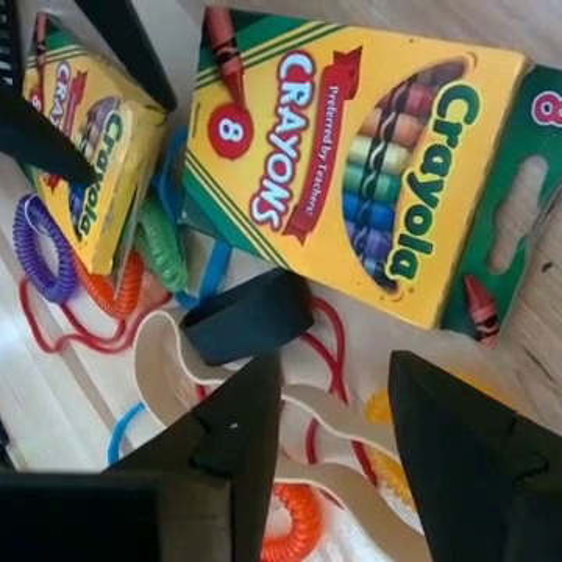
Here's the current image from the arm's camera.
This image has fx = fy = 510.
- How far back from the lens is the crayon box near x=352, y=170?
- 13.9 centimetres
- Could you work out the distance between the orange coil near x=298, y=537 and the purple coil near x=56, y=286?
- 16.7 centimetres
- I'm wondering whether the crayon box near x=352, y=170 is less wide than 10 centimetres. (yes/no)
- yes
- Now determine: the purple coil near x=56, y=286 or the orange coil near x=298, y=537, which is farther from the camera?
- the purple coil
